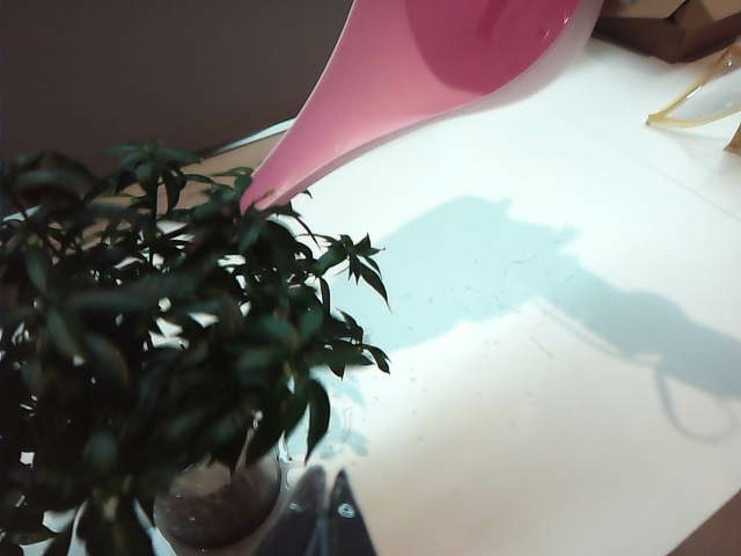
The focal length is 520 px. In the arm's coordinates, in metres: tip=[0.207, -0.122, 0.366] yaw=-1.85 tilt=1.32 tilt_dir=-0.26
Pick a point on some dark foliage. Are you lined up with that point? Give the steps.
Dark foliage: pixel (174, 348)
Going straight down, the gripper lands: below the picture
Error right in the picture ≈ -0.079 m
Error up in the picture ≈ 0.092 m
Picture right, in the arm's axes = (cos(yaw), sin(yaw)) = (cos(-1.85), sin(-1.85)) = (-0.276, -0.961)
Picture up, in the arm's axes = (-sin(yaw), cos(yaw)) = (0.961, -0.276)
Move = error right × picture right + error up × picture up = -0.079 × (-0.276, -0.961) + 0.092 × (0.961, -0.276) = (0.110, 0.051) m
Goal = tip + move = (0.207, -0.122) + (0.110, 0.051) = (0.317, -0.071) m
Distance to move = √(0.110² + 0.051²) = 0.121 m
Lined up (within 0.02 m)? 0.121 ≥ 0.02, so no
